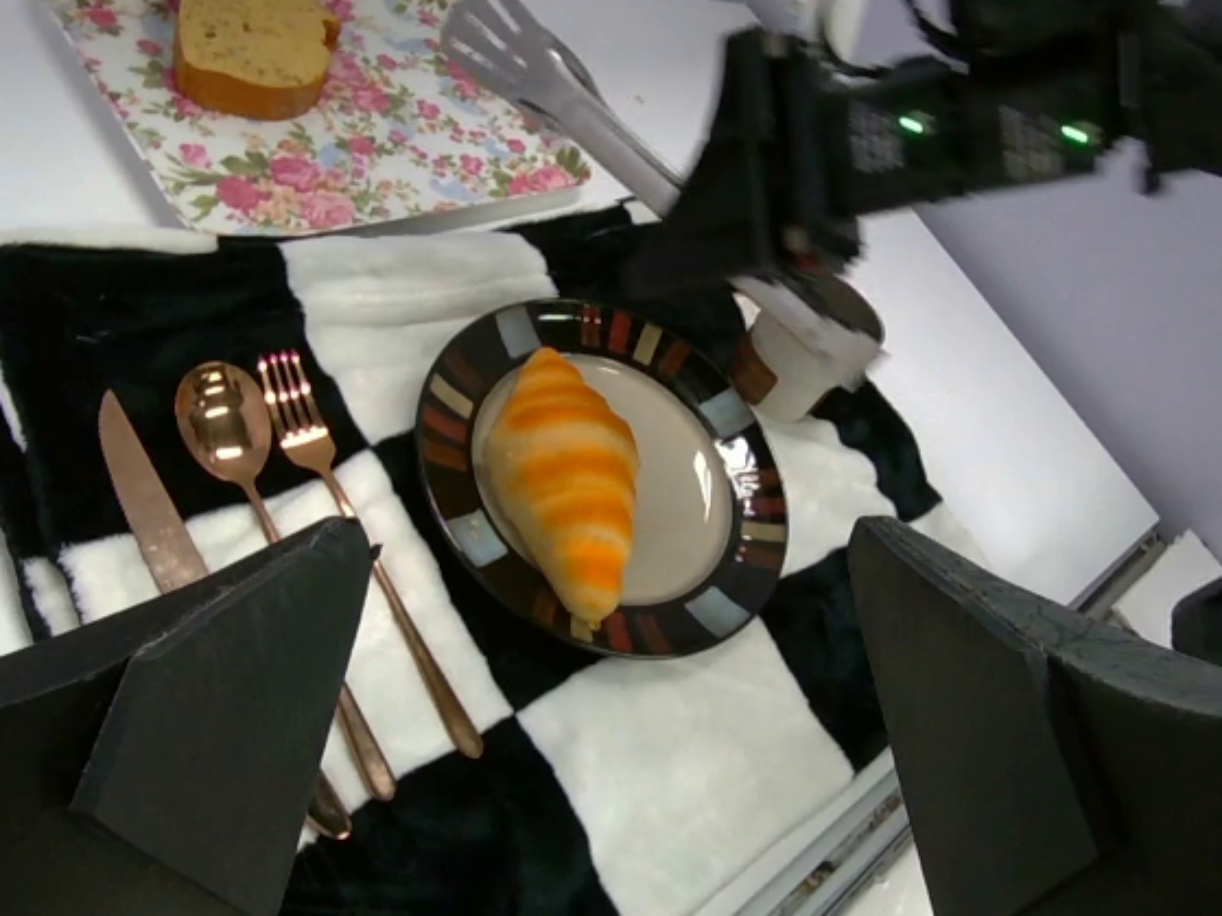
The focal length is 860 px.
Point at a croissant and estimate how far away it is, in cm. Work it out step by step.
Position in the image: (560, 455)
Opposite edges: (514, 385), (625, 565)
Size in the image = √((625 − 514)² + (565 − 385)²) = 211 px
Physical size ≈ 11.0 cm
Depth = focal length × physical size / size in the image = 860 × 11.0 / 211 = 44.8 cm
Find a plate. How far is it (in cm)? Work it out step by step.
Position in the image: (711, 506)
Opposite edges: (458, 335), (747, 624)
Size in the image = √((747 − 458)² + (624 − 335)²) = 409 px
Physical size ≈ 22.1 cm
Depth = focal length × physical size / size in the image = 860 × 22.1 / 409 = 46.5 cm
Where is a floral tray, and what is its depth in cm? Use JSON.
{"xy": [401, 138], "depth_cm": 58.0}
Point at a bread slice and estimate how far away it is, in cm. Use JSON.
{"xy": [254, 36], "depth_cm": 52.4}
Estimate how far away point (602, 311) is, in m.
0.526
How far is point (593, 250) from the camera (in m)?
0.582
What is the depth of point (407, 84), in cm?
61.3
